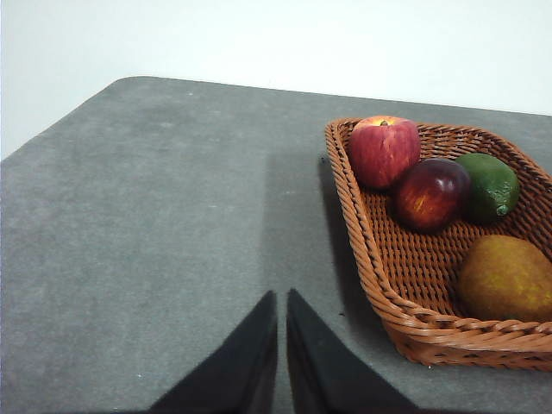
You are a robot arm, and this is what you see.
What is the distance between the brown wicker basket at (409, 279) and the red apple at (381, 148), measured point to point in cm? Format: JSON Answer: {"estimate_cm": 12.8}
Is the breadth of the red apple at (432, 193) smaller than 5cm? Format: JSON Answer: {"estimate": false}
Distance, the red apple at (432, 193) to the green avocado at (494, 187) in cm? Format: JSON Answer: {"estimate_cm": 6.4}
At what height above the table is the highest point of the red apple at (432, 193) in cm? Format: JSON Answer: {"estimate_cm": 6.8}
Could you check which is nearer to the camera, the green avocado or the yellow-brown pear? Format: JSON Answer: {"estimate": "yellow-brown pear"}
